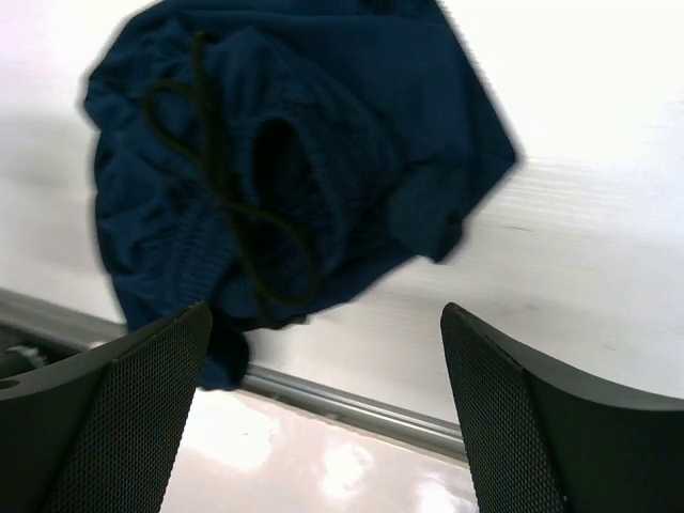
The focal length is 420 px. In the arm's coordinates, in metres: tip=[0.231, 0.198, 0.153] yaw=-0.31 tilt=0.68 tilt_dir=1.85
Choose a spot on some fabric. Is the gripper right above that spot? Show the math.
Fabric: at (345, 146)
Spot straight below the gripper: (413, 230)
Offset right in the picture: about -0.037 m
Offset up in the picture: about 0.048 m
Picture right, in the arm's axes = (cos(yaw), sin(yaw)) = (cos(-0.31), sin(-0.31)) = (0.952, -0.305)
Picture up, in the arm's axes = (-sin(yaw), cos(yaw)) = (0.305, 0.952)
Move = offset right * picture right + offset up * picture up = -0.037 * (0.952, -0.305) + 0.048 * (0.305, 0.952) = (-0.021, 0.057) m
New position = tip + move = (0.231, 0.198) + (-0.021, 0.057) = (0.210, 0.255) m
Distance to move = sqrt((-0.021)^2 + 0.057^2) = 0.061 m
Lined up (within 0.02 m)? 0.061 >= 0.02, so no
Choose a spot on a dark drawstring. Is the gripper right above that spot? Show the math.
Dark drawstring: at (221, 181)
Spot straight below the gripper: (413, 230)
Offset right in the picture: about -0.102 m
Offset up in the picture: about 0.029 m
Picture right, in the arm's axes = (cos(yaw), sin(yaw)) = (cos(-0.31), sin(-0.31)) = (0.952, -0.305)
Picture up, in the arm's axes = (-sin(yaw), cos(yaw)) = (0.305, 0.952)
Move = offset right * picture right + offset up * picture up = -0.102 * (0.952, -0.305) + 0.029 * (0.305, 0.952) = (-0.088, 0.059) m
New position = tip + move = (0.231, 0.198) + (-0.088, 0.059) = (0.143, 0.257) m
Distance to move = sqrt((-0.088)^2 + 0.059^2) = 0.106 m
Lined up (within 0.02 m)? 0.106 >= 0.02, so no
